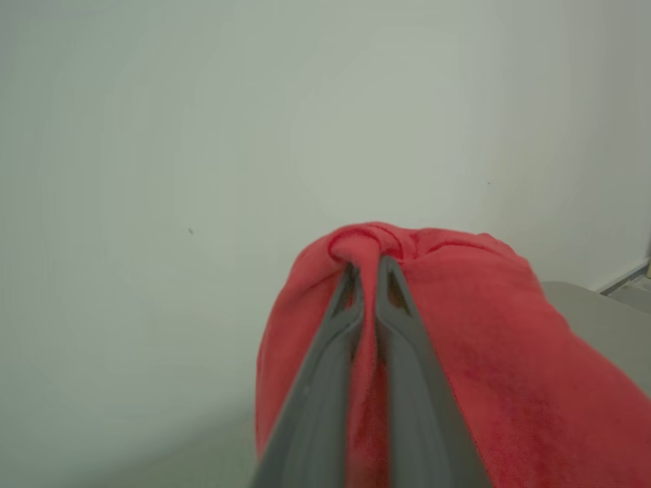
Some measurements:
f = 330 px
> The surface at 158,199 and the surface at 554,202: distance, in cm? Format: JSON
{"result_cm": 87.3}
> Distance between the surface at 141,219 and the surface at 182,330 please
Answer in cm. Format: JSON
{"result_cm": 18.3}
> what is distance of the surface at 141,219 to the camera
Answer in cm. Format: JSON
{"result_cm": 48.7}
> the depth at the surface at 609,232, in cm? Format: JSON
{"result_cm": 90.6}
